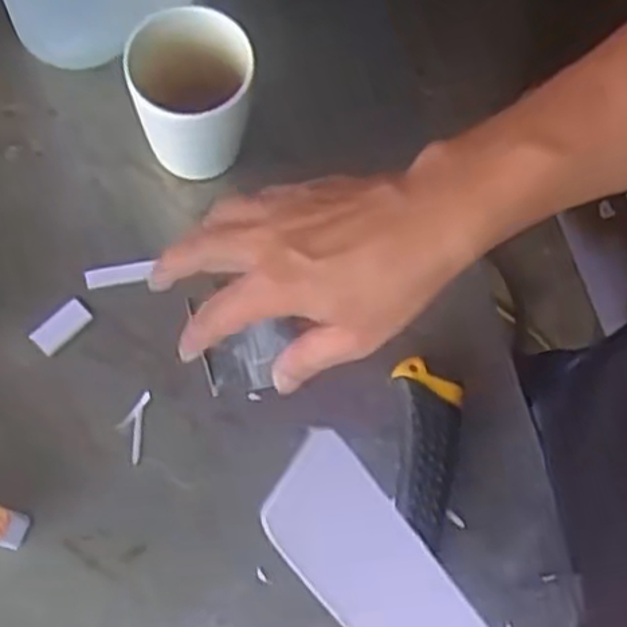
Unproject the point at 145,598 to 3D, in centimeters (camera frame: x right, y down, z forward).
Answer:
(-9.7, 16.5, 52.9)

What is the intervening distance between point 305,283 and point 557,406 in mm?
197

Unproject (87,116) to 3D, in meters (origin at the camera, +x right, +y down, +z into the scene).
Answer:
(-0.153, -0.133, 0.631)

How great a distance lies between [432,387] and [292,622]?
16.1 cm

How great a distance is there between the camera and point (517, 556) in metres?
0.55

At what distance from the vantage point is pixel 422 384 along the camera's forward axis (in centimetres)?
56.2

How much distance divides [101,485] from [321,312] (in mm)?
200

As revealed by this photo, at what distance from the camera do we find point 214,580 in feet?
1.75

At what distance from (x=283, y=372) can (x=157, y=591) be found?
15.6 centimetres

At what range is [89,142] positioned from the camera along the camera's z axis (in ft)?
2.03

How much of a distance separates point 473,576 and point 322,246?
229 mm

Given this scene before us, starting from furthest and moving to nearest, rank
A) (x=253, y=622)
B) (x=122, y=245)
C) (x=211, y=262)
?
1. (x=122, y=245)
2. (x=253, y=622)
3. (x=211, y=262)

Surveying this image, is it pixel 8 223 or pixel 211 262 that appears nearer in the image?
pixel 211 262

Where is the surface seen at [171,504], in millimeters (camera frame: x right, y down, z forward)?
(-85, 114, 547)

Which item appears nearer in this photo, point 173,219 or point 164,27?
point 164,27

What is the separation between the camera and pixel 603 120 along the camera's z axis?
40.8 cm

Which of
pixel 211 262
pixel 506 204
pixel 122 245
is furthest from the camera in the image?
pixel 122 245

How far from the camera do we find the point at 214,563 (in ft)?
1.76

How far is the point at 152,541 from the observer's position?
54.1cm

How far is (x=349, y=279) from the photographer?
0.43m

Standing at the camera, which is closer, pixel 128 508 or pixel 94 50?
pixel 128 508

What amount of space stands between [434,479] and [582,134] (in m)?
0.22

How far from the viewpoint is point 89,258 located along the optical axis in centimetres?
59.3
